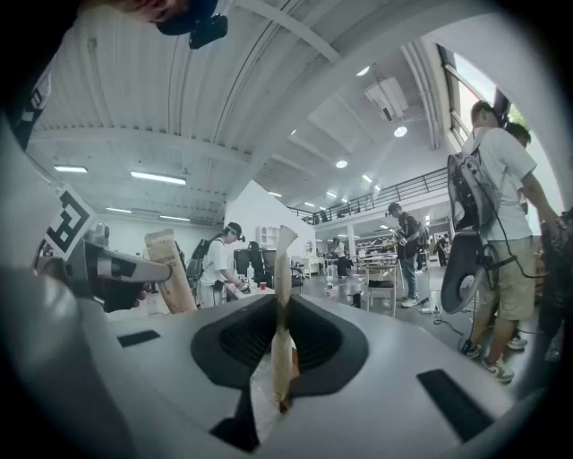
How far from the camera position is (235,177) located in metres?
2.744

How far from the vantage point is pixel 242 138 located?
183.3 cm

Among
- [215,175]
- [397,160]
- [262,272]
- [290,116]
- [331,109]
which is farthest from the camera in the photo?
[397,160]

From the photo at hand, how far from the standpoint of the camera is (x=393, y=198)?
496.6 centimetres

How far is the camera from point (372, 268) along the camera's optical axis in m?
1.501

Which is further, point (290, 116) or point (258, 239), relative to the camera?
point (258, 239)

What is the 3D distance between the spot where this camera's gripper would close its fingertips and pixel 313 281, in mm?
4540

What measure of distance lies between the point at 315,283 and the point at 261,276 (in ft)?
7.364

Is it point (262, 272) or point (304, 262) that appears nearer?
point (262, 272)

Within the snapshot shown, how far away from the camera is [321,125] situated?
476.3cm

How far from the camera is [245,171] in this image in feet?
7.577

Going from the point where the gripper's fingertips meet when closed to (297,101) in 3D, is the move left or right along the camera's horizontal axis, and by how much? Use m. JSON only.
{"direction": "right", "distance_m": 0.146}

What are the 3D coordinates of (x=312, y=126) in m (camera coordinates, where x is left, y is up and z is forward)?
(-1.180, 4.252, 4.856)

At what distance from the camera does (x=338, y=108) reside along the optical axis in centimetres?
386.6

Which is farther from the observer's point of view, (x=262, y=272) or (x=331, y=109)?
(x=331, y=109)

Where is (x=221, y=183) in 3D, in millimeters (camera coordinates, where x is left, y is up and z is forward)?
(1554, 1101, 3067)

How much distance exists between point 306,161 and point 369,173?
3350 millimetres

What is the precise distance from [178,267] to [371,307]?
2.409 meters

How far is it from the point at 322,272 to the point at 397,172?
5668mm

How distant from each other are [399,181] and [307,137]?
458.6 centimetres

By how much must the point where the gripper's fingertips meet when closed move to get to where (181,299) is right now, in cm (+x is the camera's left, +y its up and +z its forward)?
(16.2, -6.4, 6.7)

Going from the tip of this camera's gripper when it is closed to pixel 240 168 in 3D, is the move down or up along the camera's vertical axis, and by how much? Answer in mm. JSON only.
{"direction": "up", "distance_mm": 1225}

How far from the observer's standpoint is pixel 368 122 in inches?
159.33

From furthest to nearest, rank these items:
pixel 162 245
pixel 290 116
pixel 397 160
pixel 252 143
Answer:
1. pixel 397 160
2. pixel 252 143
3. pixel 290 116
4. pixel 162 245

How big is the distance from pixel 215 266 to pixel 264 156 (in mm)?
1702

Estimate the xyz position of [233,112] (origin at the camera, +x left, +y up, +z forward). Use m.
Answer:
(0.667, 1.497, 1.376)

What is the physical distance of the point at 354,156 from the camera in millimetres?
6230
